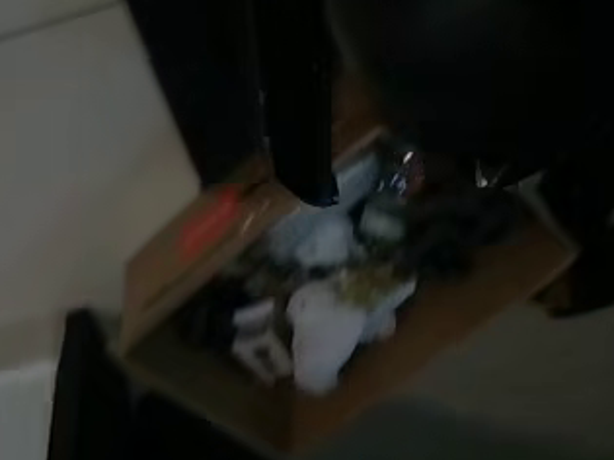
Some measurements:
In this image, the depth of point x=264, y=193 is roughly 0.692 meters.
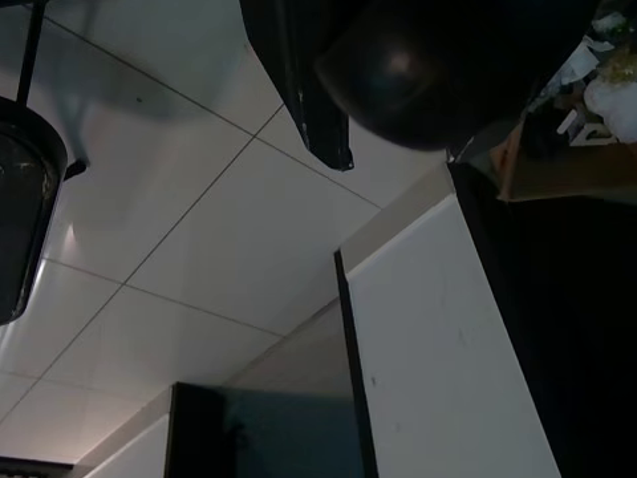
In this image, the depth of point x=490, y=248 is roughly 0.781 meters.
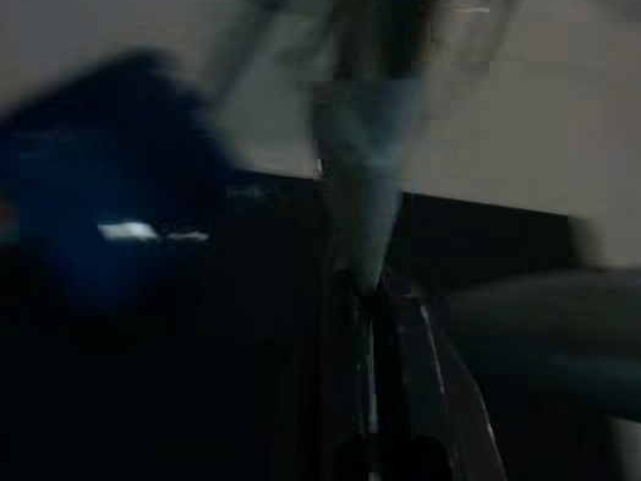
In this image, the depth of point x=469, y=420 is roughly 0.066 meters.
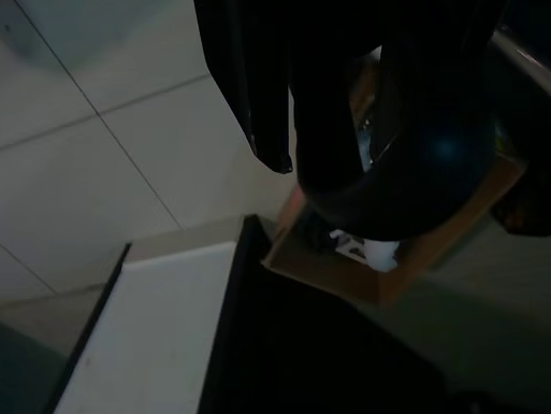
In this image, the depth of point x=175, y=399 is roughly 0.637 meters.
